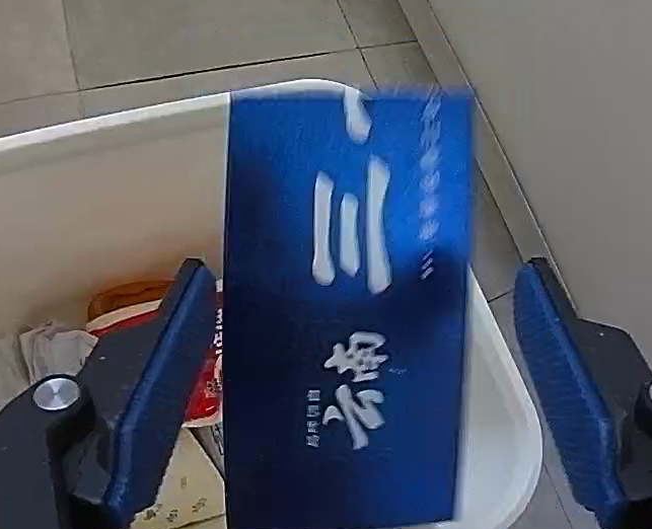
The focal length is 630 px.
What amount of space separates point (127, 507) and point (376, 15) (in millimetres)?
666

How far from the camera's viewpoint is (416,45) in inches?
26.28

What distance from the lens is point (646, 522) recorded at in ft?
0.218

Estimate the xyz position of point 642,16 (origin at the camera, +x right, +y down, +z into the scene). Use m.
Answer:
(0.224, -0.166, 0.374)

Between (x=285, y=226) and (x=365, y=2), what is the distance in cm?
62.7

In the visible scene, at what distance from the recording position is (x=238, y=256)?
3.91 inches

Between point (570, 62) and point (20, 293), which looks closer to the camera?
point (20, 293)

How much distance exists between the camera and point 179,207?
0.307 m

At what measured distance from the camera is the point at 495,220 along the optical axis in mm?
632

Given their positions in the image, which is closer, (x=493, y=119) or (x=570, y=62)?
(x=570, y=62)

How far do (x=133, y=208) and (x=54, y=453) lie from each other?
227 mm

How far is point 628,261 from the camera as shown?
18.16 inches

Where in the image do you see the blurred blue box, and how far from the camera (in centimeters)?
(350, 319), 10.2 centimeters

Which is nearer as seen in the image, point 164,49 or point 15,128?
point 15,128

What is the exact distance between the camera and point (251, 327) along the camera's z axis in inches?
3.96

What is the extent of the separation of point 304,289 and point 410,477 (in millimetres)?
39

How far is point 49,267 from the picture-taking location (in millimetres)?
329

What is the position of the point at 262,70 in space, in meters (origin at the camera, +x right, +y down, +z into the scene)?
(-0.063, -0.186, 0.583)
